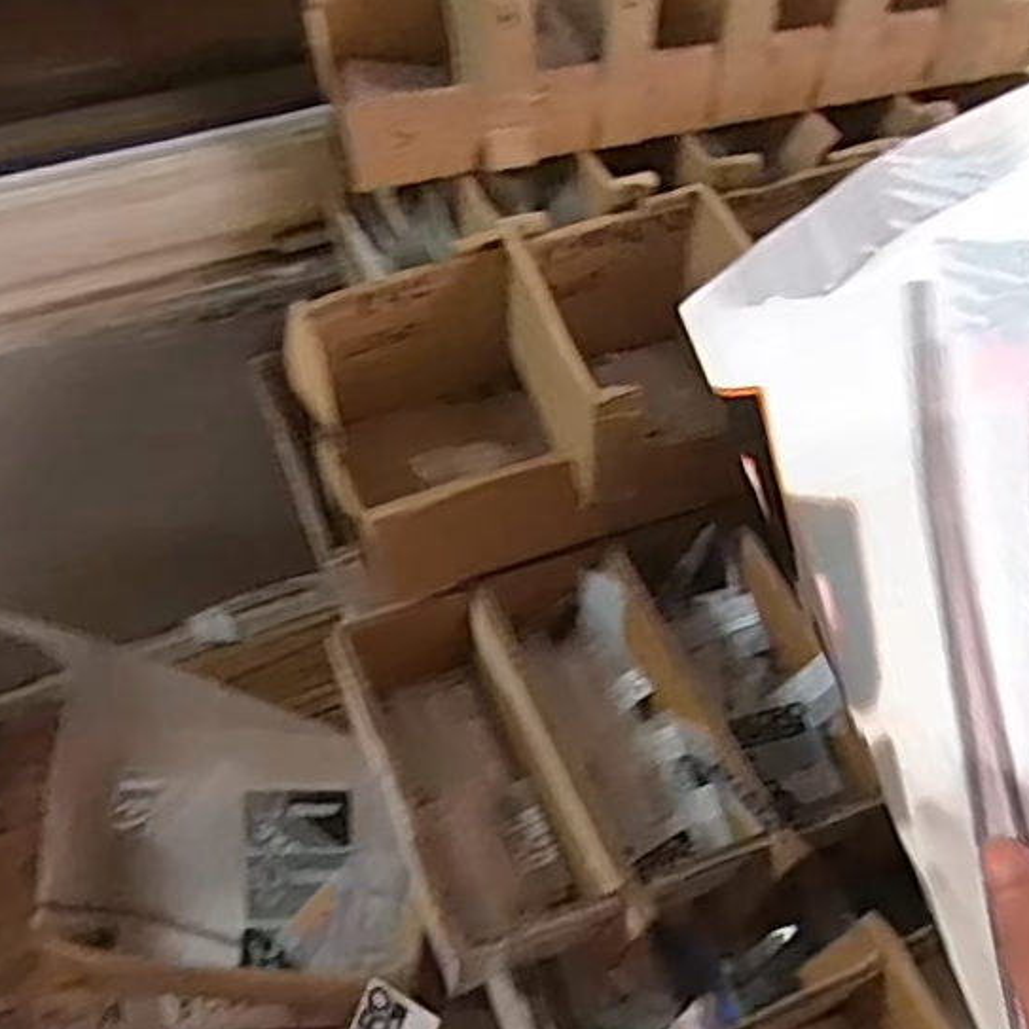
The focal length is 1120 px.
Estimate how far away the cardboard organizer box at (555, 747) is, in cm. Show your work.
Opposite edges: (387, 805), (820, 654)
Physical size: about 20.7 cm
Apparent size = sqrt((820 - 387)^2 + (805 - 654)^2) = 459 px
Depth = focal length * physical size / apparent size = 1120 * 20.7 / 459 = 50.5 cm
